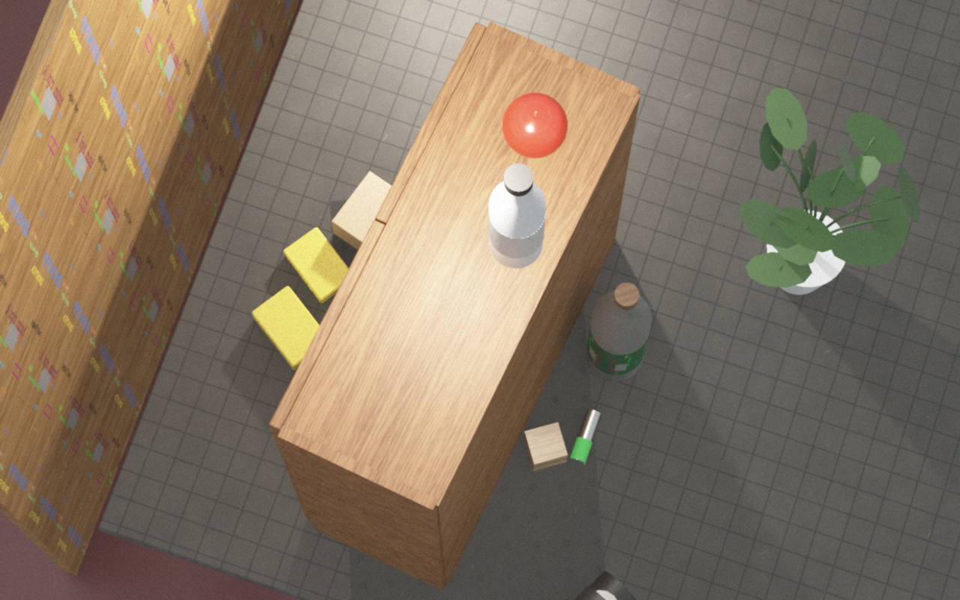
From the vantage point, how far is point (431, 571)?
3.075 meters

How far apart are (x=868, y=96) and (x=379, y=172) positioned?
67.7 centimetres

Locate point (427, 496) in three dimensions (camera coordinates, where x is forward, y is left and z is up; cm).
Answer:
(264.2, 5.6, -21.1)

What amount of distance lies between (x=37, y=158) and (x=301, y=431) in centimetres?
50.1

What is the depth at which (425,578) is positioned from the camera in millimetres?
3164

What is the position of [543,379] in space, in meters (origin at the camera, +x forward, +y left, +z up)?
(3.200, -0.082, -0.103)

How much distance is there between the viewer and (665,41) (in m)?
3.394

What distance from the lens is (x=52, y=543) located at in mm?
3597

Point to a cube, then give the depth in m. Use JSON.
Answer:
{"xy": [545, 446], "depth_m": 3.197}

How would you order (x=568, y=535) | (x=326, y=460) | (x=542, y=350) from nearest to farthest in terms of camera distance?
1. (x=326, y=460)
2. (x=542, y=350)
3. (x=568, y=535)

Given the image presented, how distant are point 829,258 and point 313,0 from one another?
80.1 centimetres

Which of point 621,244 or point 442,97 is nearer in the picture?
point 442,97

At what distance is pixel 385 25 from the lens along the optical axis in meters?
3.401

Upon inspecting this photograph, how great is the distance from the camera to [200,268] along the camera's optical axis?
3.310 meters

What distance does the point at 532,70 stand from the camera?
2770 millimetres

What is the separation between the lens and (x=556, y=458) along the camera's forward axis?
3.196m

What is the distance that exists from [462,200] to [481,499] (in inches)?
20.48
